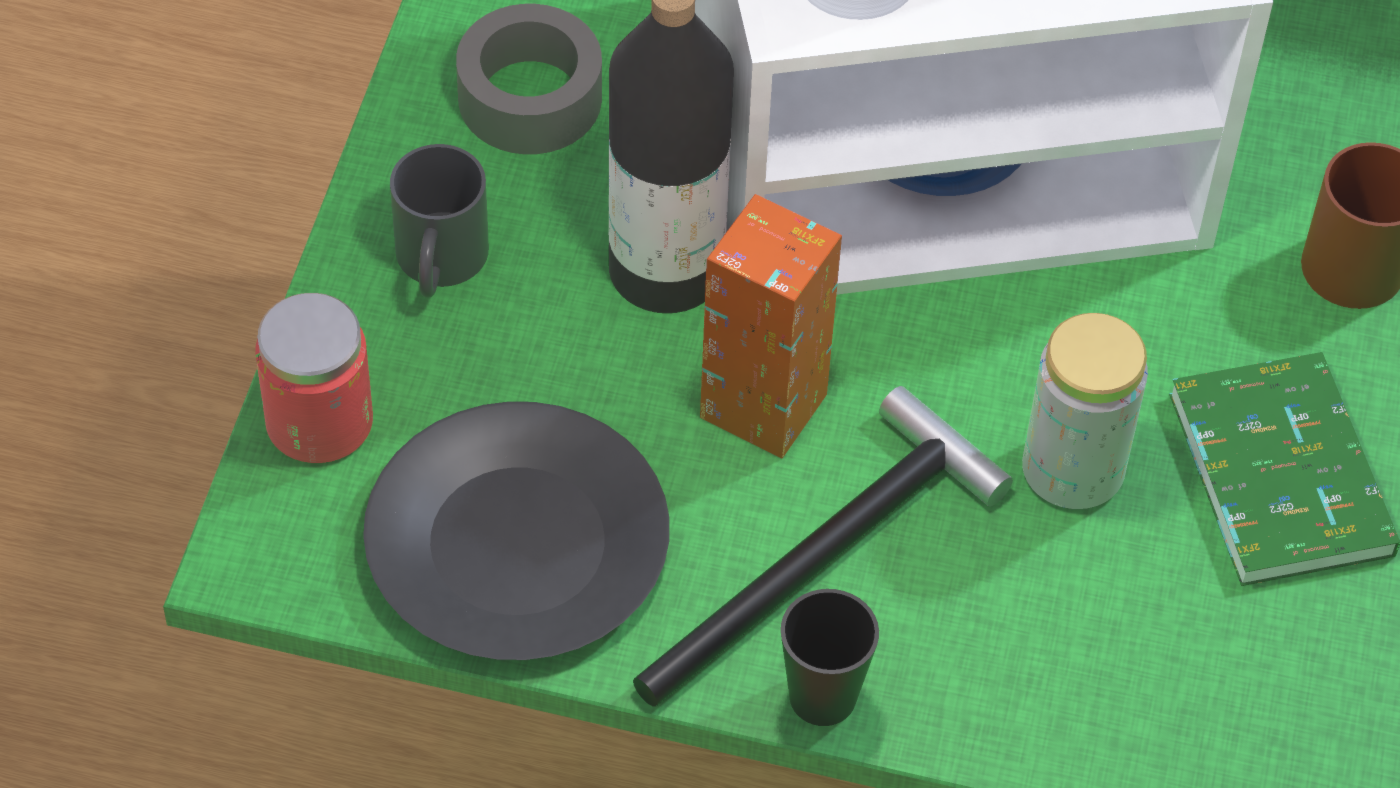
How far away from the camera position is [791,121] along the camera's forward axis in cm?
248.6

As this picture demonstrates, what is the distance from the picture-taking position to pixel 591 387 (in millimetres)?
2529

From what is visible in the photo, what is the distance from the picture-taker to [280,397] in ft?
7.937

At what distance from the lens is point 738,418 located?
2487 millimetres

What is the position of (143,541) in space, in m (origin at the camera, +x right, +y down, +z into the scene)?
(-0.555, 0.147, 3.404)

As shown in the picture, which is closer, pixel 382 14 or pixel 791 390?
pixel 791 390

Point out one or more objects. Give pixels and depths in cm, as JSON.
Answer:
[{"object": "cup", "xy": [827, 653], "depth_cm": 237.9}, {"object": "box", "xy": [768, 325], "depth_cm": 237.5}]

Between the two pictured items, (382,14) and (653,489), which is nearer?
(653,489)

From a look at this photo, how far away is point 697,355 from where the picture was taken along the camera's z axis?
2.548m

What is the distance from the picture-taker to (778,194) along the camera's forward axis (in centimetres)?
261.9

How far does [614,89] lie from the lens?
2.394m

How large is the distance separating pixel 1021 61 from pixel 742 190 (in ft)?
0.771

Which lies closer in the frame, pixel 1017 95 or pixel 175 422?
pixel 1017 95

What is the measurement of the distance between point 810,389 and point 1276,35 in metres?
0.544

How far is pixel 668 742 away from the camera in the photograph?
3288 millimetres

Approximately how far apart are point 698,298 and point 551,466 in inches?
7.27

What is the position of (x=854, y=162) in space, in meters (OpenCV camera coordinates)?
(0.112, -0.167, 2.466)

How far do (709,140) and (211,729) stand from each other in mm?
1112
